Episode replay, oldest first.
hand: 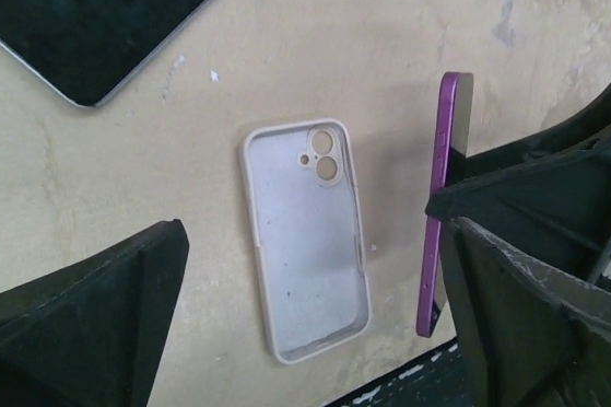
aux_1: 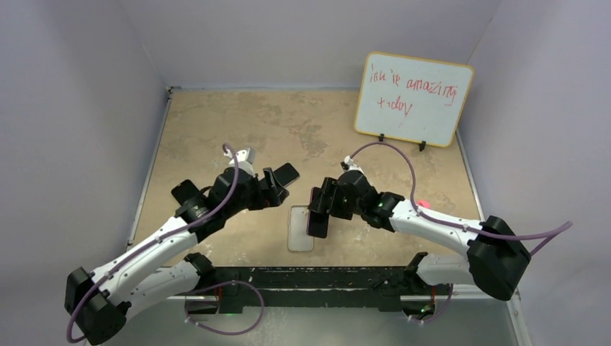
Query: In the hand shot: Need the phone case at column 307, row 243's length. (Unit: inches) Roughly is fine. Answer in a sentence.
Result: The longest side of the phone case at column 307, row 243 is approximately 6 inches.
